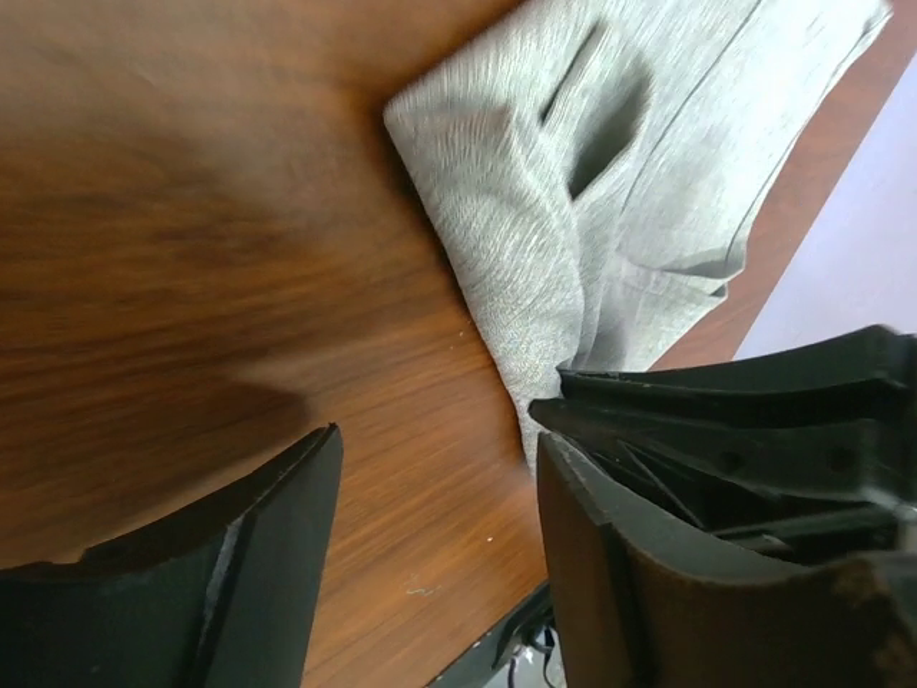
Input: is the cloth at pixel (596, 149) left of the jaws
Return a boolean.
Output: false
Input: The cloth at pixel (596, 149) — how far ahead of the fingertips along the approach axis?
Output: Roughly 2.8 inches ahead of the tips.
